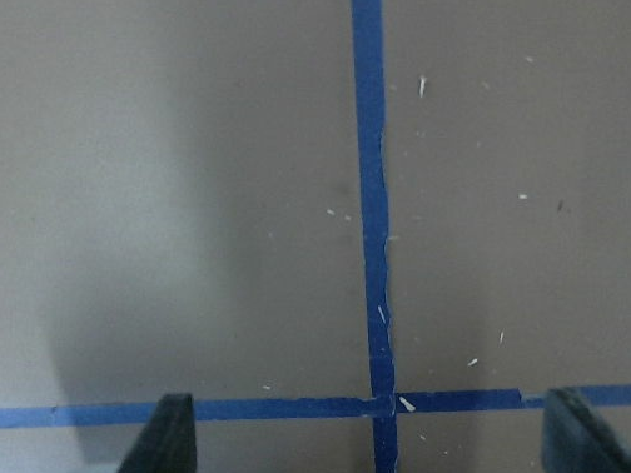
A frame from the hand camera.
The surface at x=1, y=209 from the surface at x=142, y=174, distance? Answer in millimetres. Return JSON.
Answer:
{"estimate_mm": 58}
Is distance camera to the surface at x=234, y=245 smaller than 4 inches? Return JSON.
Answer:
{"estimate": false}
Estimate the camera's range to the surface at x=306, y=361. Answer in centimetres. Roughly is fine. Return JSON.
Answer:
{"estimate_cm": 23}
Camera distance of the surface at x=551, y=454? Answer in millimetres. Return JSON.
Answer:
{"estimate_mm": 135}
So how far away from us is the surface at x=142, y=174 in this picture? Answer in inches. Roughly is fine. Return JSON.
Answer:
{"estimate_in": 9}
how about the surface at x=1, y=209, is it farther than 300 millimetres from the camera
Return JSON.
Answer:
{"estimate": false}
